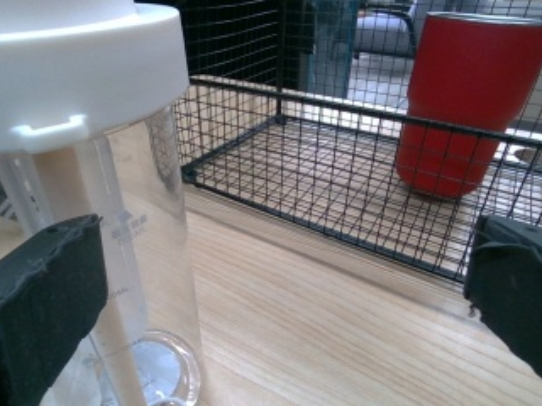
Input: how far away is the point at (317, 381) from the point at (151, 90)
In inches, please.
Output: 6.3 inches
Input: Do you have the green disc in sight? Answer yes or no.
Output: No
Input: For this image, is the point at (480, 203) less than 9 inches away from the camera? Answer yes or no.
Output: No
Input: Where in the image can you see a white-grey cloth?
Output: I don't see a white-grey cloth.
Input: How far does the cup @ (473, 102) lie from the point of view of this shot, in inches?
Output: 10.3 inches
